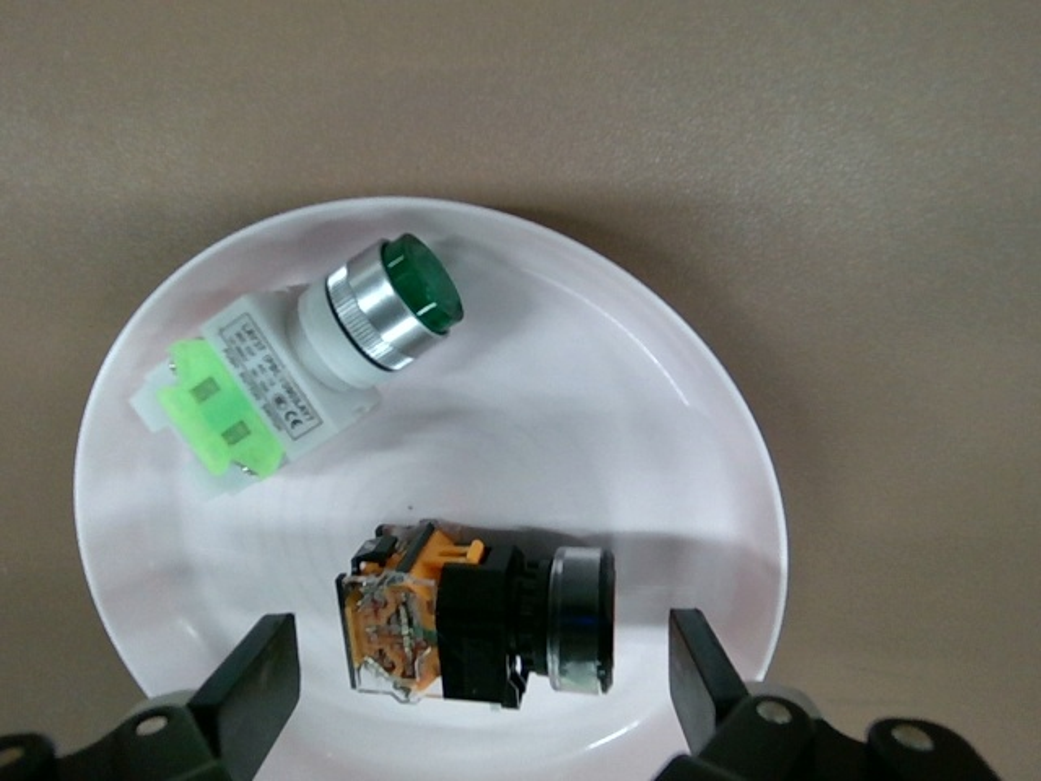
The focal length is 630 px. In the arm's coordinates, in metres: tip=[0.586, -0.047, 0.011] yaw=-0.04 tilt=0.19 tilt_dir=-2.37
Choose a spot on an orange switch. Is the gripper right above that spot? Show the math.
Orange switch: at (472, 619)
Going straight down, the gripper lands at: (482, 622)
Gap right in the image: about 0.000 m
Gap up in the image: about 0.009 m
Image right, in the arm's axes = (cos(yaw), sin(yaw)) = (cos(-0.04), sin(-0.04)) = (0.999, -0.040)
Image up, in the arm's axes = (-sin(yaw), cos(yaw)) = (0.040, 0.999)
Move = gap right * image right + gap up * image up = 0.000 * (0.999, -0.040) + 0.009 * (0.040, 0.999) = (0.000, 0.009) m
Goal = tip + move = (0.586, -0.047) + (0.000, 0.009) = (0.586, -0.038) m
Distance to move = sqrt(0.000^2 + 0.009^2) = 0.009 m
Lined up (within 0.02 m)? 0.009 < 0.02, so yes
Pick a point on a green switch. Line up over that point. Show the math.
Green switch: at (311, 366)
Going straight down, the gripper lands at: (482, 622)
Gap right in the image: about -0.035 m
Gap up in the image: about 0.070 m
Image right, in the arm's axes = (cos(yaw), sin(yaw)) = (cos(-0.04), sin(-0.04)) = (0.999, -0.040)
Image up, in the arm's axes = (-sin(yaw), cos(yaw)) = (0.040, 0.999)
Move = gap right * image right + gap up * image up = -0.035 * (0.999, -0.040) + 0.070 * (0.040, 0.999) = (-0.032, 0.071) m
Goal = tip + move = (0.586, -0.047) + (-0.032, 0.071) = (0.554, 0.024) m
Distance to move = sqrt((-0.032)^2 + 0.071^2) = 0.078 m
Lined up before moving (within 0.02 m)? 0.078 >= 0.02, so no
